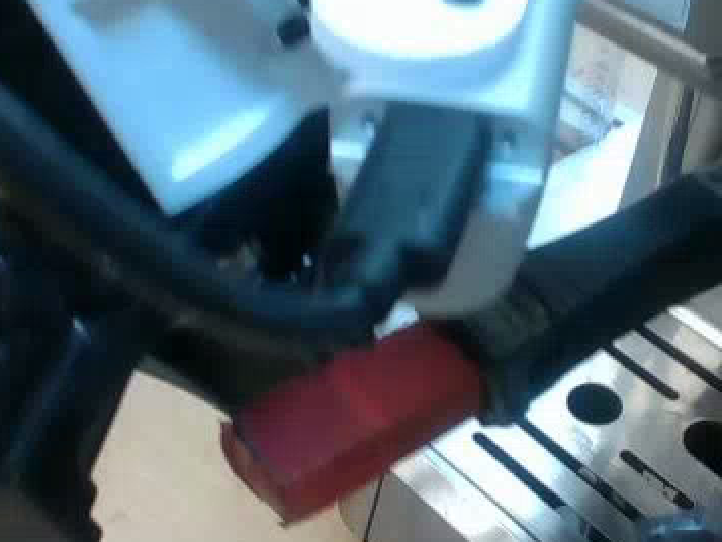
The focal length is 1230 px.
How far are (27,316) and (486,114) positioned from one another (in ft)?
0.260

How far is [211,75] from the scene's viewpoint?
194 mm

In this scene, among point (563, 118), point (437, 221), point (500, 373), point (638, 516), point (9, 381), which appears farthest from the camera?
point (563, 118)

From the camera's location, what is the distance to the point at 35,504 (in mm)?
168

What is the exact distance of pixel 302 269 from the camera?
8.73 inches

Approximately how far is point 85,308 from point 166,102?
33 mm

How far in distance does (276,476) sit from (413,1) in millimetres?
108

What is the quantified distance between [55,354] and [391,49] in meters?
0.069

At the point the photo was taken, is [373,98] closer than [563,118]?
Yes

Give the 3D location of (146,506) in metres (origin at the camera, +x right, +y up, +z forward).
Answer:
(-0.079, -0.087, 0.453)

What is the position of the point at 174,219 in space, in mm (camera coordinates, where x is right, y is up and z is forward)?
(-28, 8, 191)

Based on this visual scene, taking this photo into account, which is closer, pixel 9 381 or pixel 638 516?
pixel 9 381

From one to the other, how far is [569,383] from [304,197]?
0.229m

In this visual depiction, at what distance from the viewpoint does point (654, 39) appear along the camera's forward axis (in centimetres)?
25.3

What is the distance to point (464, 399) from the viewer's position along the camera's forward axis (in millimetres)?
231

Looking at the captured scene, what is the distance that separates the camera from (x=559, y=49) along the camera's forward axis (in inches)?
6.46

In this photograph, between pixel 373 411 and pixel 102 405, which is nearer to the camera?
pixel 102 405

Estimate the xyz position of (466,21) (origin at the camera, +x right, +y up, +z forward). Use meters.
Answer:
(0.013, 0.031, 0.155)

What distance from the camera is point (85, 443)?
179 mm

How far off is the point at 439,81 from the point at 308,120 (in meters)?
0.053

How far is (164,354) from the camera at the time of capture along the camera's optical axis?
8.34 inches

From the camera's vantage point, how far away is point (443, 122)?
0.524 feet

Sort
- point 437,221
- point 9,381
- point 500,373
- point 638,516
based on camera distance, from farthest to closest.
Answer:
point 638,516 > point 500,373 > point 9,381 > point 437,221
